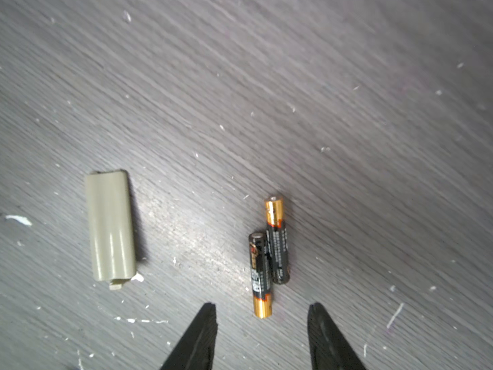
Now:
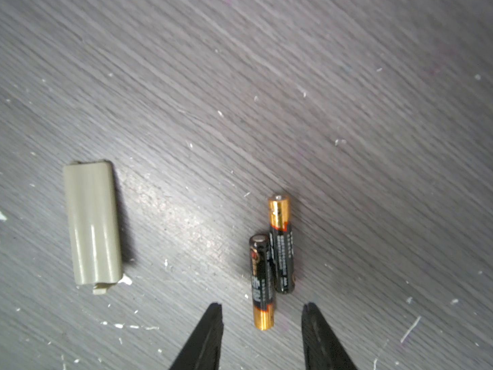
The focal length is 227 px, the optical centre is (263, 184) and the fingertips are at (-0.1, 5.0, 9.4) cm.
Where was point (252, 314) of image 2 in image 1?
[253, 305]
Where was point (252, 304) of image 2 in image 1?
[252, 295]
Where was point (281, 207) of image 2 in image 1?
[276, 206]
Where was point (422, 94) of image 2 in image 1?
[393, 107]
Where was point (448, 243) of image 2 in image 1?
[423, 236]
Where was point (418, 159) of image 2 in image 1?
[392, 163]
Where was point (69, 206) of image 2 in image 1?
[89, 211]
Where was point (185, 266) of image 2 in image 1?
[191, 263]
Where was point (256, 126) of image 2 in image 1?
[253, 138]
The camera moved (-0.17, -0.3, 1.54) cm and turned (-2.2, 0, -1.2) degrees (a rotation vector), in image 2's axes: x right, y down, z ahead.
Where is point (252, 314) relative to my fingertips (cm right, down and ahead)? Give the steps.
Match in image 1: (253, 305)
Lens distortion: small
Without the rotation = (253, 305) rotated by (2.2, 0, 1.2) degrees = (251, 294)
Parallax in y = 294 - 314 = -20 px
Pixels from centre = 294 - 184 = 110 px
Depth = (focal length * move down - pixels from centre * move ahead) / parallax = (227 * (-0.3) - 110 * 1.54) / (-20) = (-68.1 - 169.4) / (-20) = -237.5 / (-20) = 11.9 cm
Right of the camera ≈ -0.5 cm
Down from the camera ≈ 6.4 cm
From the fingertips = (right, down, depth) - fingertips = (-0.5, 6.4, 11.9) - (-0.1, 5.0, 9.4) = (-0.4, 1.4, 2.5) cm
Between the fingers? no
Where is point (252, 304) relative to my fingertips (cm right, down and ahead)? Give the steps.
Match in image 1: (252, 295)
Lens distortion: small
Without the rotation = (252, 295) rotated by (2.2, 0, 1.2) degrees = (250, 284)
Parallax in y = 284 - 304 = -20 px
Pixels from centre = 284 - 184 = 100 px
Depth = (focal length * move down - pixels from centre * move ahead) / parallax = (227 * (-0.3) - 100 * 1.54) / (-20) = (-68.1 - 154) / (-20) = -222.1 / (-20) = 11.1 cm
Right of the camera ≈ -0.5 cm
Down from the camera ≈ 5.5 cm
From the fingertips = (right, down, depth) - fingertips = (-0.5, 5.5, 11.1) - (-0.1, 5.0, 9.4) = (-0.4, 0.5, 1.7) cm
Between the fingers? maybe
